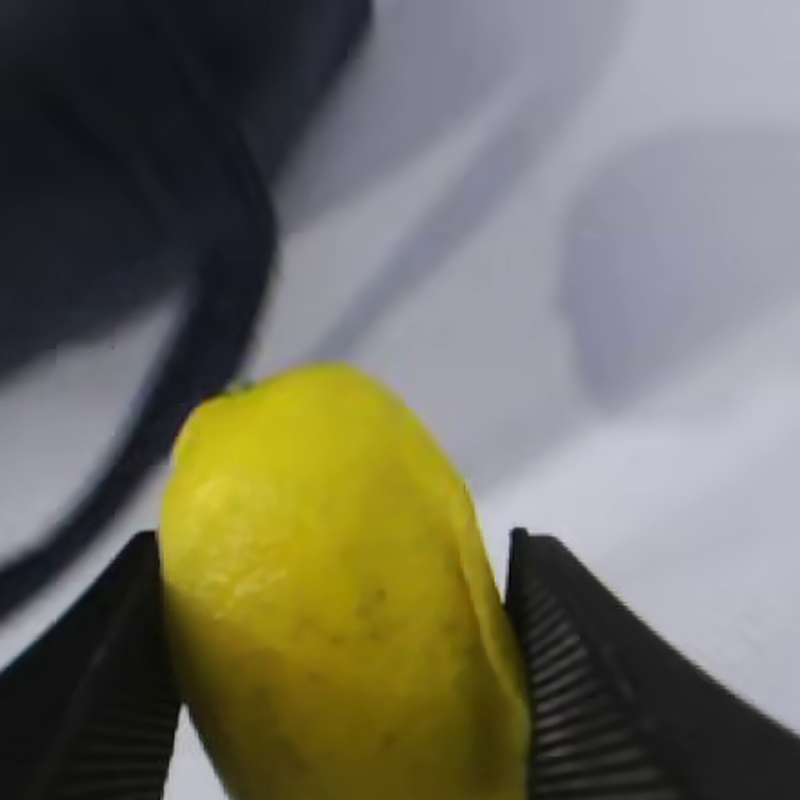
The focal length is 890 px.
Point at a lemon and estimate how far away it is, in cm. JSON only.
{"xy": [350, 668], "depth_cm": 9.9}
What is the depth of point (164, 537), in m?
0.106
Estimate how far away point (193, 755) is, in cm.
24.6
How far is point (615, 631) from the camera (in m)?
0.090
